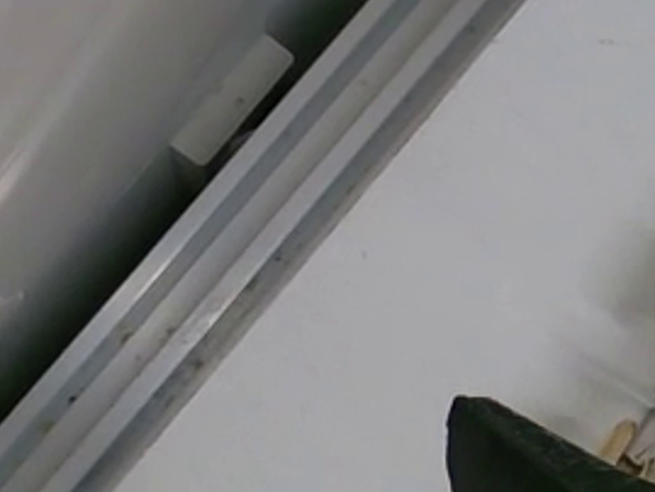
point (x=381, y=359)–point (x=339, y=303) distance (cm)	3
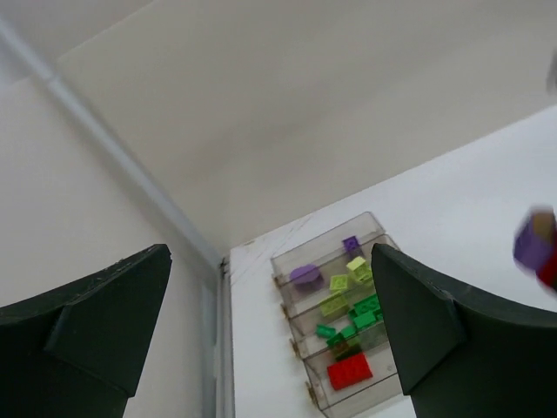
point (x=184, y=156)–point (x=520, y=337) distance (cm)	72
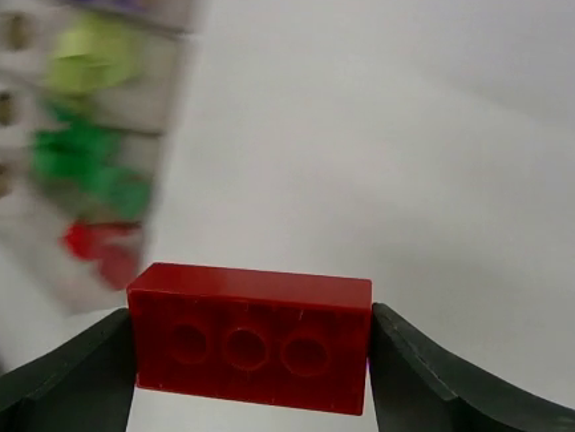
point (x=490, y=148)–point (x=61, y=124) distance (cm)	41
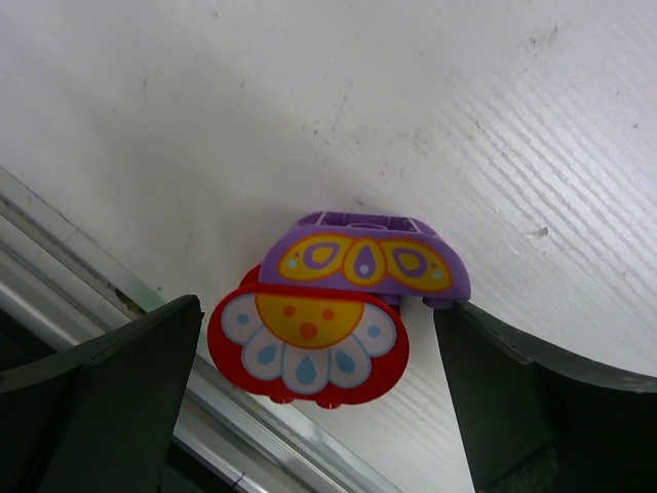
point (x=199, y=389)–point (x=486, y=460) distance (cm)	12
